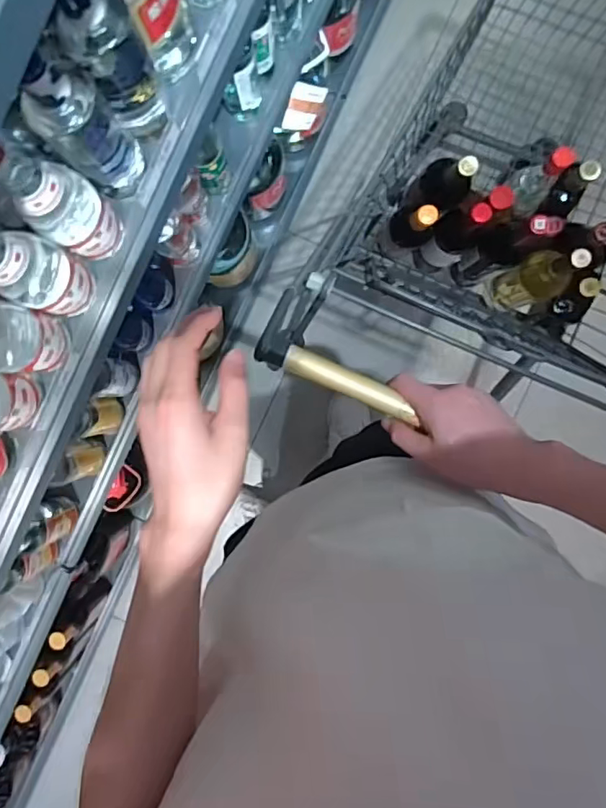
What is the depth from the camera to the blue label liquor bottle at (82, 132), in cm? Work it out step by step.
Edge pixels: (25, 70), (139, 184)
Real size parallel to the image plane ≈ 15.7 cm
Size in the image = √((139 − 25)² + (184 − 70)²) = 161 px
Focal length ≈ 540 px
Depth = focal length × real size ÷ size in the image = 540 × 15.7 ÷ 161 = 52.7 cm
